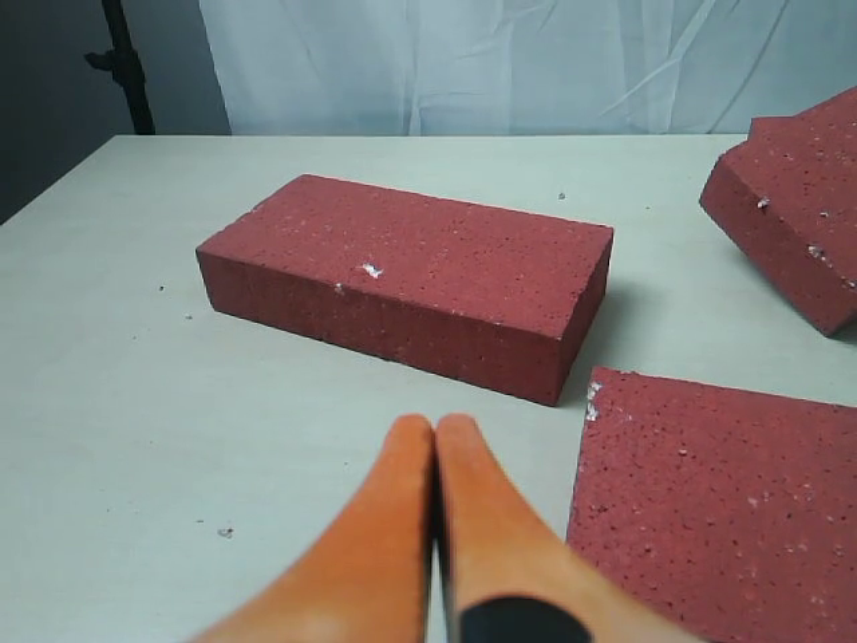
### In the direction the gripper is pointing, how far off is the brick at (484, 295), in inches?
roughly 9.4 inches

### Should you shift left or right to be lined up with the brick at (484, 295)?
right

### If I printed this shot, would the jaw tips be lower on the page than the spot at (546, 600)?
no

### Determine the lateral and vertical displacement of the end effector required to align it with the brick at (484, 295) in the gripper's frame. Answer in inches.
right by 1.2 inches, then down by 2.3 inches

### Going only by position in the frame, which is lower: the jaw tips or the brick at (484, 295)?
the jaw tips

